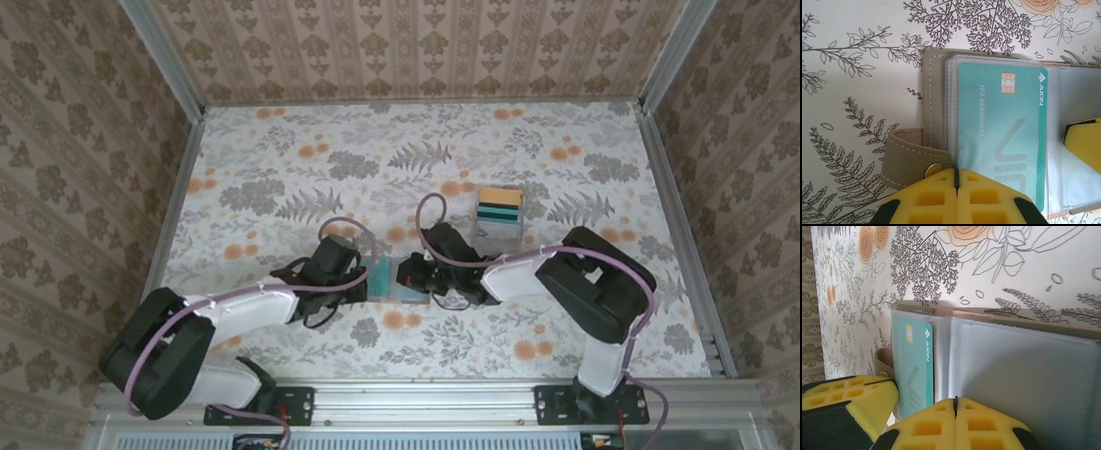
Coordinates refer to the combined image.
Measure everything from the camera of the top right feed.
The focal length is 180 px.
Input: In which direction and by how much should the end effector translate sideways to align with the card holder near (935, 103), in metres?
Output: I need to move sideways to line up with the card holder near (935, 103), and the move is 0.011 metres left.
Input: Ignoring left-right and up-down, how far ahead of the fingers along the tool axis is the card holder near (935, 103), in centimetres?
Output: The approach-axis offset between the TCP and the card holder near (935, 103) is 2.1 centimetres.
